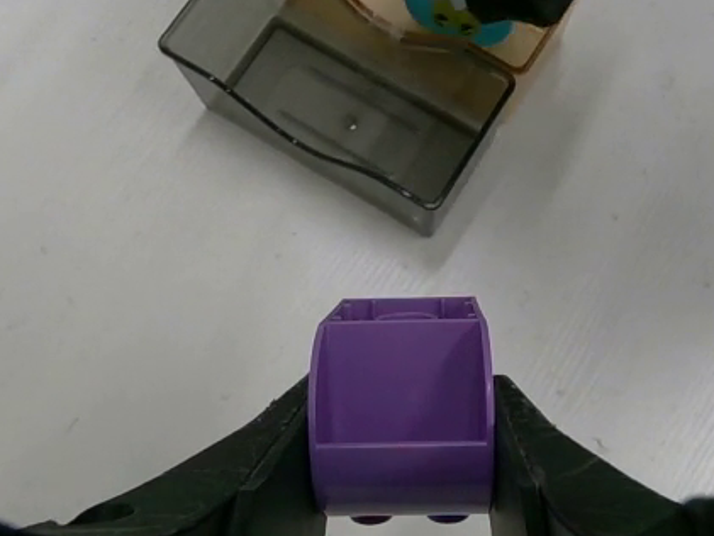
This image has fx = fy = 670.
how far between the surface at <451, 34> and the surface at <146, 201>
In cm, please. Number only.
18.9

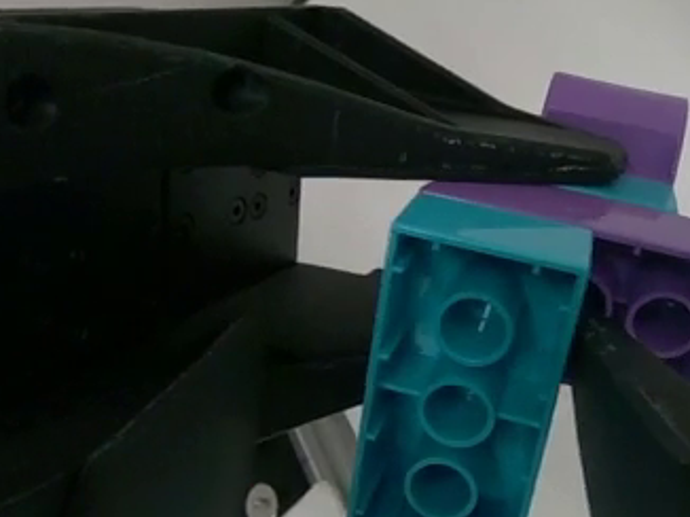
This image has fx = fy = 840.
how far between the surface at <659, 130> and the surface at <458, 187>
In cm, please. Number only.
5.1

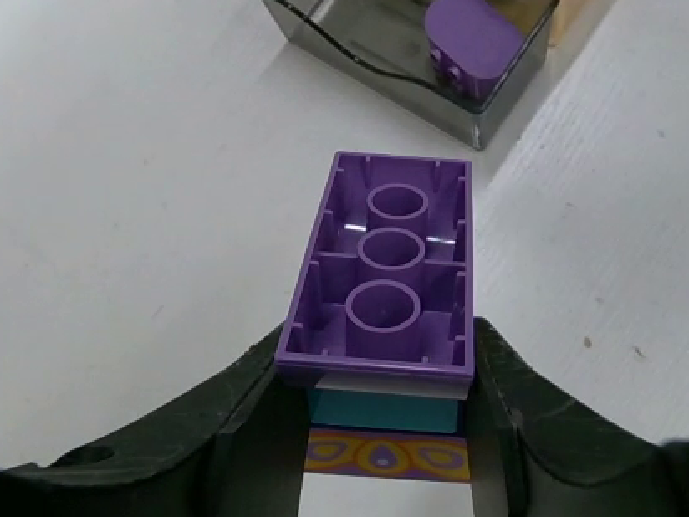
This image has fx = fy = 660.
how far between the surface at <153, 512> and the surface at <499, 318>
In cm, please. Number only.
31.5

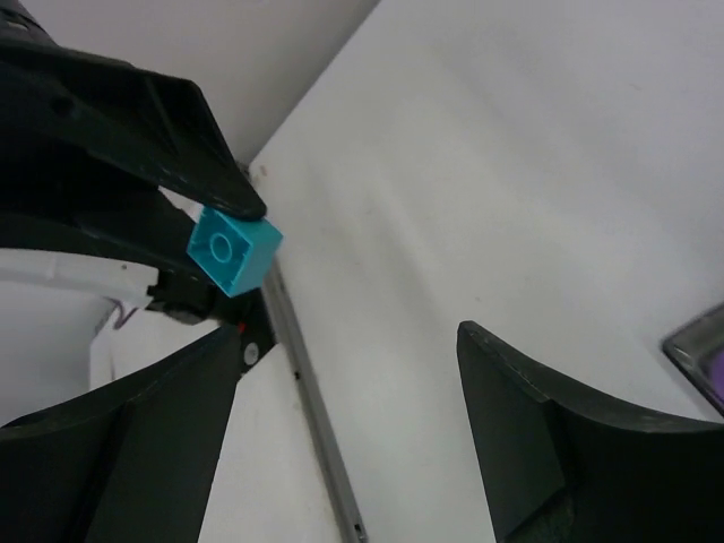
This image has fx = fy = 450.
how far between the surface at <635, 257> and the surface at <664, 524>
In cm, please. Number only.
32.3

